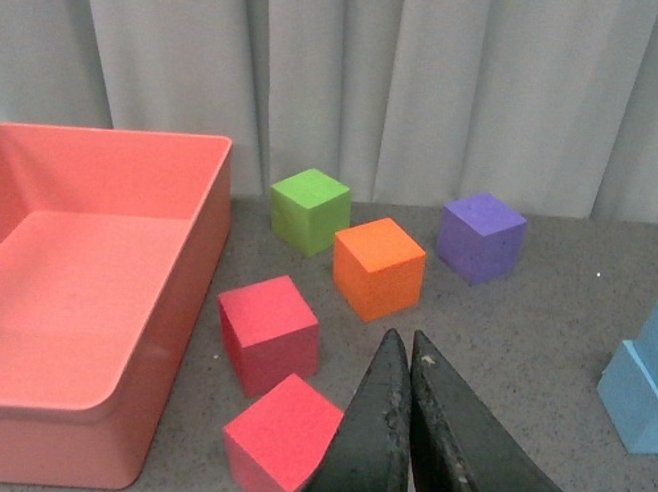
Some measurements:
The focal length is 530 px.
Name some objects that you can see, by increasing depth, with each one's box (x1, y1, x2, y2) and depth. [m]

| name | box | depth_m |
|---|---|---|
| red cube | [218, 275, 319, 397] | 0.374 |
| orange cube | [334, 218, 426, 321] | 0.443 |
| purple cube | [437, 193, 527, 286] | 0.493 |
| green cube | [271, 169, 351, 257] | 0.514 |

